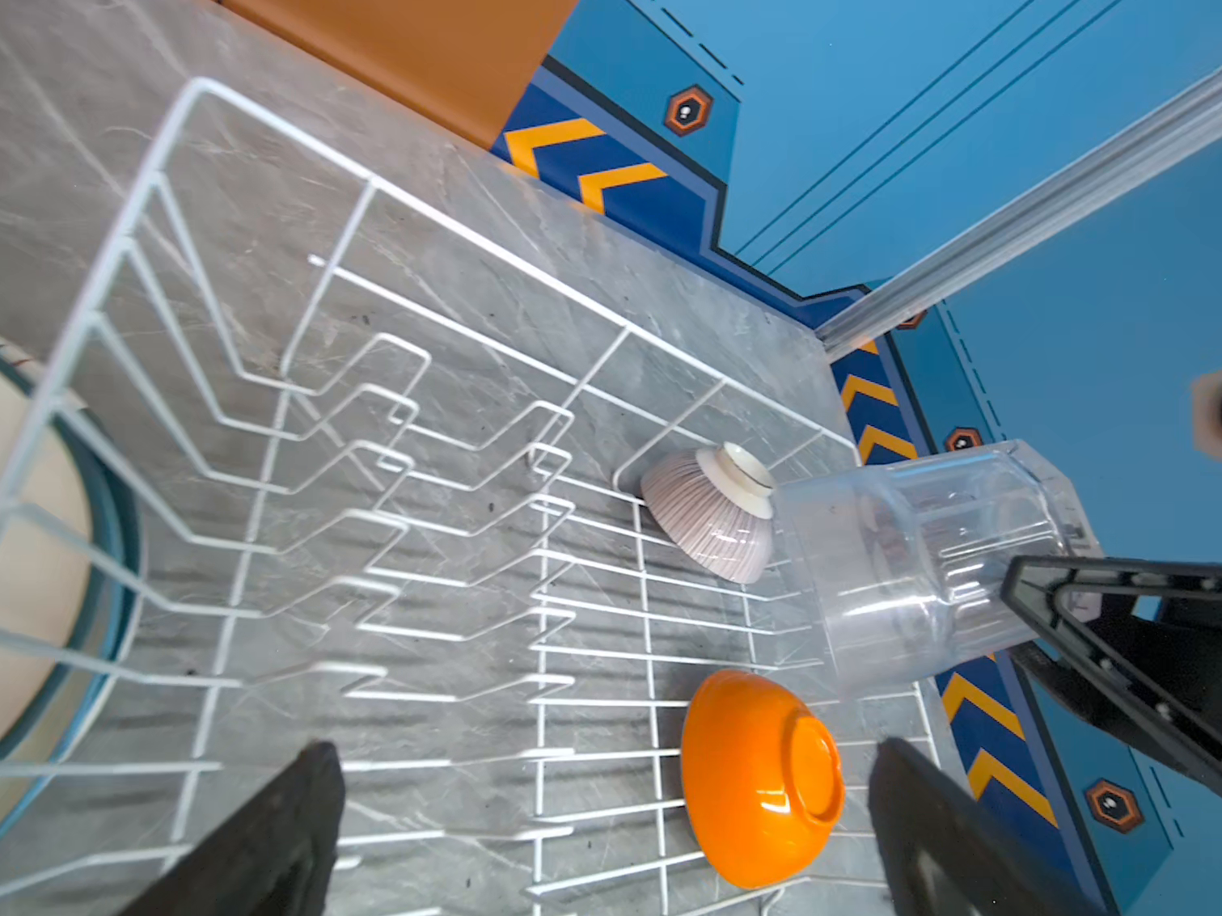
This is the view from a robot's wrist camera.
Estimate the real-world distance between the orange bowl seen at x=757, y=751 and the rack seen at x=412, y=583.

approx. 21.4 cm

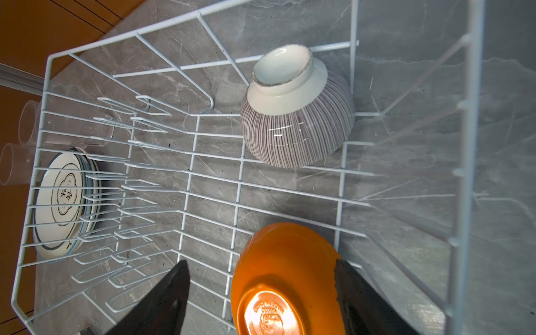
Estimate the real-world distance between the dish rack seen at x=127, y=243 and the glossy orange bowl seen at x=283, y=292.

approx. 34.1 cm

